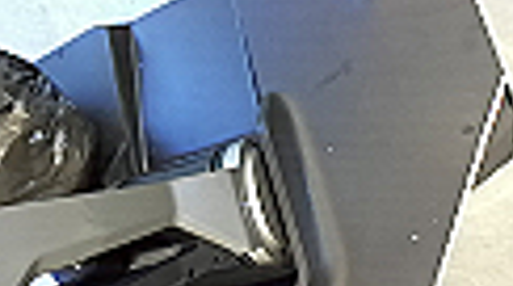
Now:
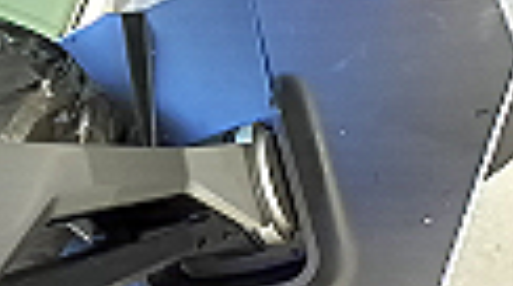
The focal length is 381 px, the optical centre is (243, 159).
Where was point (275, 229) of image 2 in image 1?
[265, 252]
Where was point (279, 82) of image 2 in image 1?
[266, 99]
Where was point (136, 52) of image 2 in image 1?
[123, 65]
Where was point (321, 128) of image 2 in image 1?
[309, 144]
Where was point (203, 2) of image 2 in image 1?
[190, 14]
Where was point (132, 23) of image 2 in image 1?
[119, 35]
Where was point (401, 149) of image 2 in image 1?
[388, 166]
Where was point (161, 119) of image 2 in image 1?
[150, 134]
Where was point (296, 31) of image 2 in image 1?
[282, 47]
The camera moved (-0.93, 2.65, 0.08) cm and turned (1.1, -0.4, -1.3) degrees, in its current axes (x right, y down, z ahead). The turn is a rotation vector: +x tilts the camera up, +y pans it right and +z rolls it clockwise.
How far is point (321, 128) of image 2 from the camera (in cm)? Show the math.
In image 1: (309, 144)
Lens distortion: small
Without the rotation = (309, 144) rotated by (-1.1, 0.4, 1.3) degrees = (312, 153)
Disparity in y = 153 − 128 = 25 px
Pixels from centre = 153 − 159 = -6 px
Depth = (focal length × move down − pixels from centre × move ahead) / disparity = (381 × 2.65 − (-6) × 0.08) / 25 = (1009.65 − (-0.48)) / 25 = 1010.13 / 25 = 40.4 cm
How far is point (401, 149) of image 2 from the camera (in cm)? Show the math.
In image 1: (388, 166)
Lens distortion: small
Without the rotation = (388, 166) rotated by (-1.1, 0.4, 1.3) degrees = (391, 177)
Disparity in y = 177 − 149 = 28 px
Pixels from centre = 177 − 159 = 18 px
Depth = (focal length × move down − pixels from centre × move ahead) / disparity = (381 × 2.65 − 18 × 0.08) / 28 = (1009.65 − 1.44) / 28 = 1008.21 / 28 = 36.0 cm
